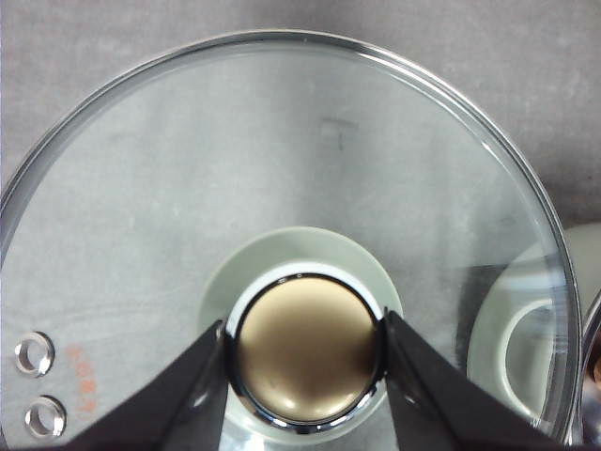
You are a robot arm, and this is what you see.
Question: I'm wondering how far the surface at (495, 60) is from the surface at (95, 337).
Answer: ~430 mm

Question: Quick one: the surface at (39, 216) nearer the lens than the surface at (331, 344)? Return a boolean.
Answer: False

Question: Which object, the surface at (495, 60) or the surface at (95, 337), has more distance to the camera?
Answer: The surface at (495, 60)

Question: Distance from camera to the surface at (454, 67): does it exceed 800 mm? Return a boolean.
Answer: False

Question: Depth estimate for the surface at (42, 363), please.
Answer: ~342 mm

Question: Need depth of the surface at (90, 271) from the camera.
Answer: ~354 mm

